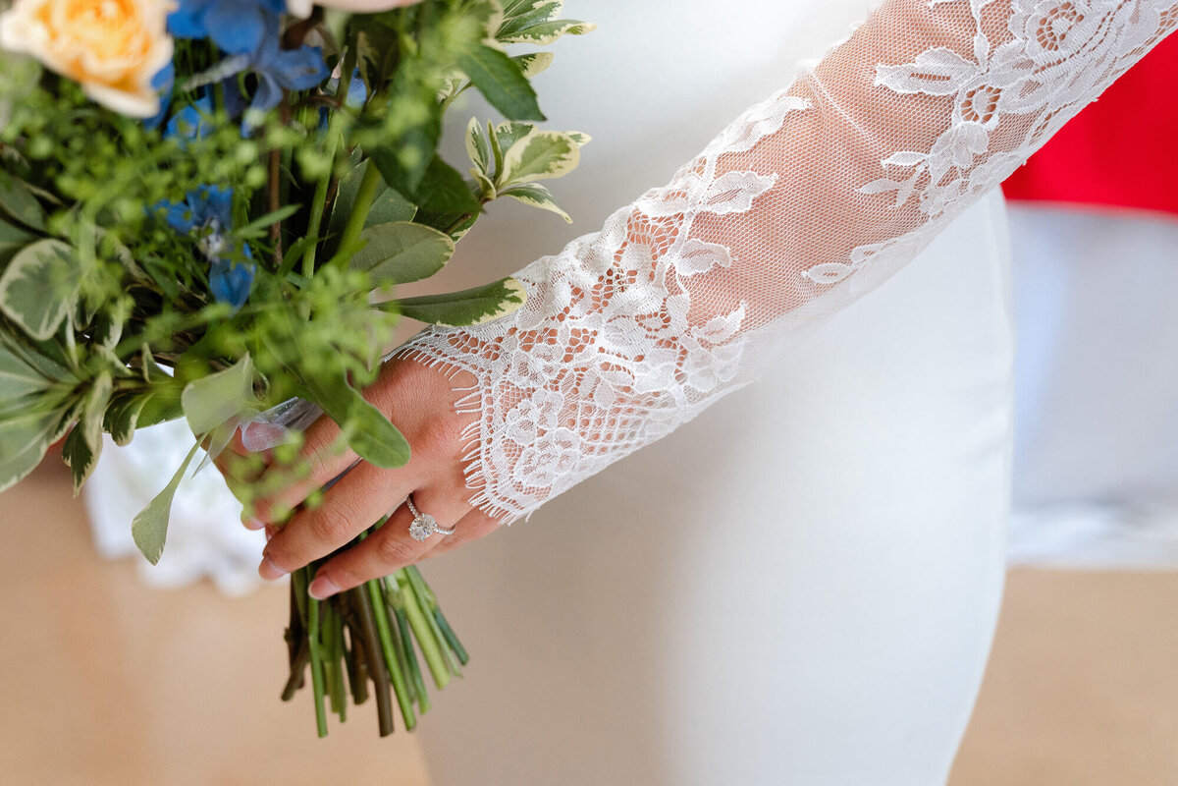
line length the bundle of stems at (370,645) to the green stem at (316,662) = 1.2 in
camera range to the bundle of stems = 33.0 in
the green stem at (316,662) vs the green leaf at (466,305) nearer = the green leaf
pixel (732,251) observed depth = 26.6 in
more remote of pixel (672,675) and pixel (682,265) = pixel (672,675)
depth at pixel (96,20) = 19.7 in
